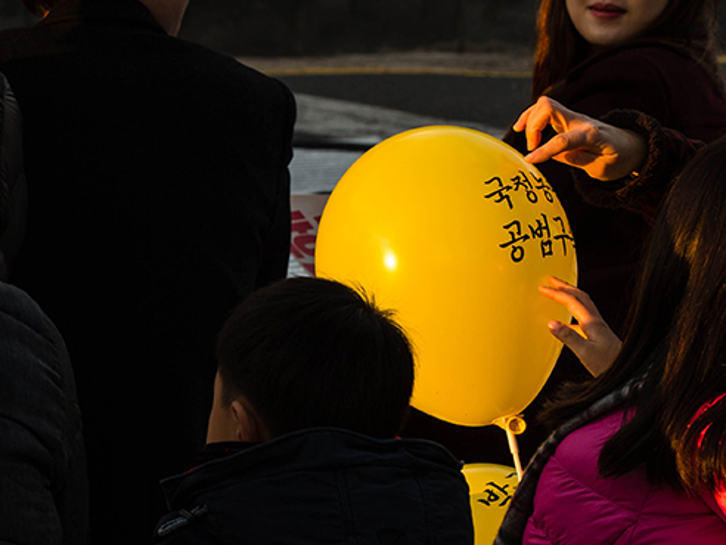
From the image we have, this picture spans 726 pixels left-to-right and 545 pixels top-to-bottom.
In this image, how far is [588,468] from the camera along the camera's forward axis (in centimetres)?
465

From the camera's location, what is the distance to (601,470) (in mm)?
4610

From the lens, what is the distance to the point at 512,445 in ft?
21.2

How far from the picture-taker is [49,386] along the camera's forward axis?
13.8 ft

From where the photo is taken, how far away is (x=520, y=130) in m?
6.80

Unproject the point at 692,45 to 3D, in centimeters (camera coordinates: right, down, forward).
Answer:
(65, -45, 737)

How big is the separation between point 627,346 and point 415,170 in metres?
1.32

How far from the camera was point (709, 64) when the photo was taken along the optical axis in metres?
7.40

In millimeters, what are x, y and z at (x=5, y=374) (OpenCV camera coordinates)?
(-386, 110, 4042)

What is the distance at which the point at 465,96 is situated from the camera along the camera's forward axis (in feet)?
53.9

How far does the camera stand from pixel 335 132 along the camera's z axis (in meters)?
14.2

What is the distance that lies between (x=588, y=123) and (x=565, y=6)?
101 centimetres

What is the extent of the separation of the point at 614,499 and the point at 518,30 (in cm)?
1444

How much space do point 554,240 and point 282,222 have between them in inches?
36.3

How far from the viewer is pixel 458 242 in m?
5.96

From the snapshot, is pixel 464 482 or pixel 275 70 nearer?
pixel 464 482

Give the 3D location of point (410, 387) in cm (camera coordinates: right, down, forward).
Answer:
(6, 14, 457)

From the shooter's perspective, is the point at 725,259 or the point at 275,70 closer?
the point at 725,259

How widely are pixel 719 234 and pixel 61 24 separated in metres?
2.27

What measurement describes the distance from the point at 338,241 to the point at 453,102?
991 centimetres
